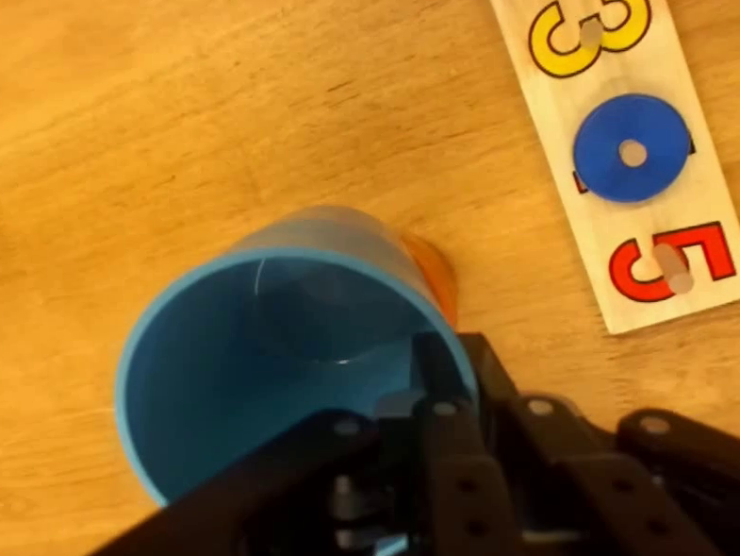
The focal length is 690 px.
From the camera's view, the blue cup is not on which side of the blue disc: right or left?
right
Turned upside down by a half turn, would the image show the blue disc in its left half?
yes
